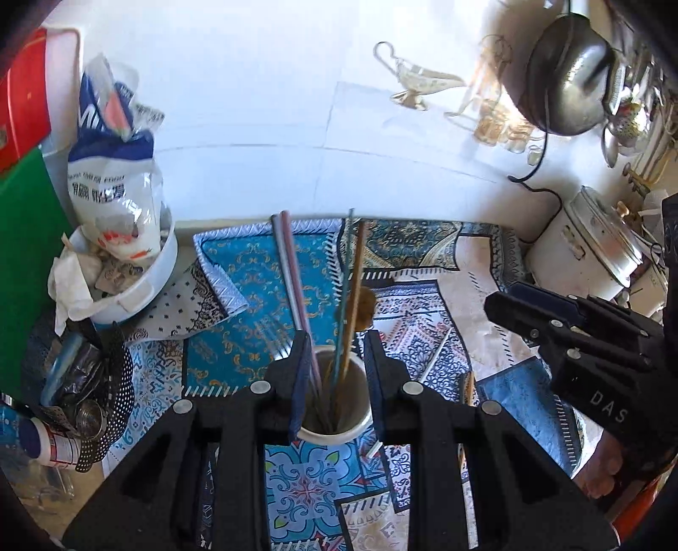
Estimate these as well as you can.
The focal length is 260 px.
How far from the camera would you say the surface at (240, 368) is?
11.2 inches

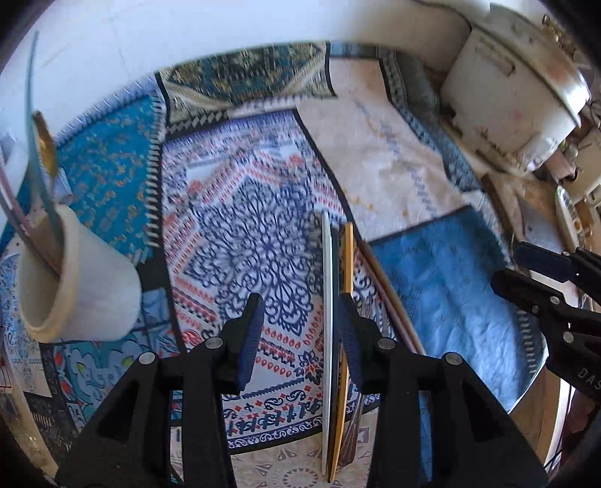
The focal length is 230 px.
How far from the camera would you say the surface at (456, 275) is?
7.9 inches

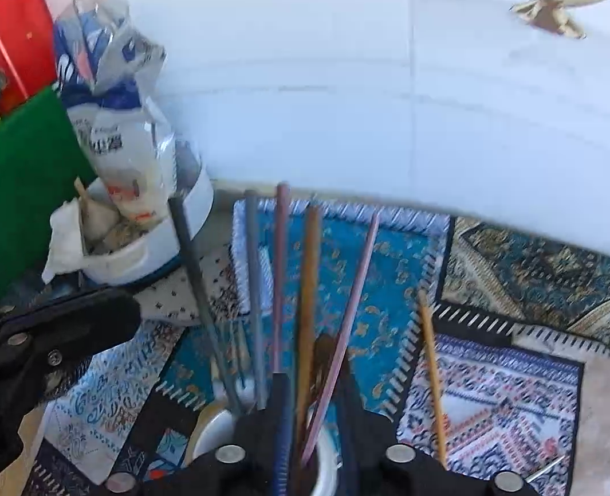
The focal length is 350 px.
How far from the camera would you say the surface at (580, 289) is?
11.1 inches

